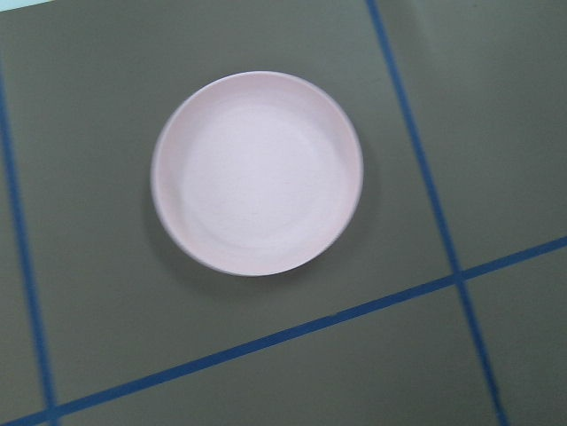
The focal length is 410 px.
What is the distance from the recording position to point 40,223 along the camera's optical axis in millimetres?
401

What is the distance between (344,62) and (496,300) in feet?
0.992

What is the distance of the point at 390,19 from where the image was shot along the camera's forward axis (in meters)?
0.467

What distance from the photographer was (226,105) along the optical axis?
0.422 m

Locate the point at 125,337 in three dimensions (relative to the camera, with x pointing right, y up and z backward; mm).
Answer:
(-151, -117, -393)

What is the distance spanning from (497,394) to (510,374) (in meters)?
0.024

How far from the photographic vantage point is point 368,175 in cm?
43.8

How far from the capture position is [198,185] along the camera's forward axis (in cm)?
41.0

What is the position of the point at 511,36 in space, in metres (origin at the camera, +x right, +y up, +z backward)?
(0.266, 0.207, -0.478)

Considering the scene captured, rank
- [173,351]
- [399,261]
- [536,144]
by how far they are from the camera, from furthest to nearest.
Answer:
[536,144]
[399,261]
[173,351]

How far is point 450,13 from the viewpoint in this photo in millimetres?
475

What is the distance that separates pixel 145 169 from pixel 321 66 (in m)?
0.218

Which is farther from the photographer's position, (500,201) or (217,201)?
(500,201)

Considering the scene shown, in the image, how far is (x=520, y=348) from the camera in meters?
0.426

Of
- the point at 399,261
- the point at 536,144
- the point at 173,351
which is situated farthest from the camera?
the point at 536,144

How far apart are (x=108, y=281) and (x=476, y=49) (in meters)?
0.472

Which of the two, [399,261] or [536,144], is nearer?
[399,261]

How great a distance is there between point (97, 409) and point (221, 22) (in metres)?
0.410

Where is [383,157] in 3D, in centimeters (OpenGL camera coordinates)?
(10.7, 6.1, -44.2)

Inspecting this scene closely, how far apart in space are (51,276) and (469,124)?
18.23 inches

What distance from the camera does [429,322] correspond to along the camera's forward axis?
422 mm

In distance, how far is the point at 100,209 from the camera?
0.408m

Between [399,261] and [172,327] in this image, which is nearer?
[172,327]
